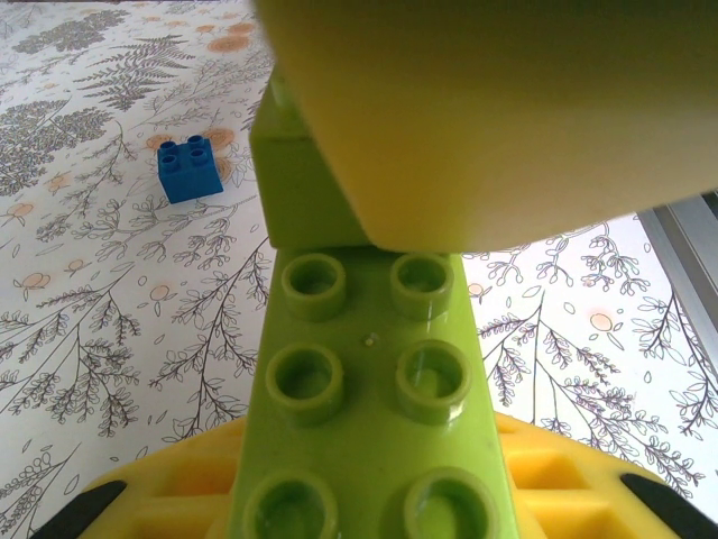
Which direction, right or left from the camera's perspective, does the blue brick at pixel [190, 172] travel if someone pushes it directly away from the long lime brick at pixel [370, 405]?

left

If a grayscale depth render shows close things white and distant things black, which would be blacker, the blue brick at pixel [190, 172] or the long lime brick at pixel [370, 405]?

the blue brick

First claim: the long lime brick at pixel [370, 405] is closer to the camera than the blue brick at pixel [190, 172]. Second claim: the blue brick at pixel [190, 172] is closer to the camera than the long lime brick at pixel [370, 405]. Which should be rejected, the second claim or the first claim?

the second claim

If the wrist camera were rolled a half turn about its viewing axis before the shot, which side of the long lime brick at pixel [370, 405] would the blue brick at pixel [190, 172] appear on, right or left?

right

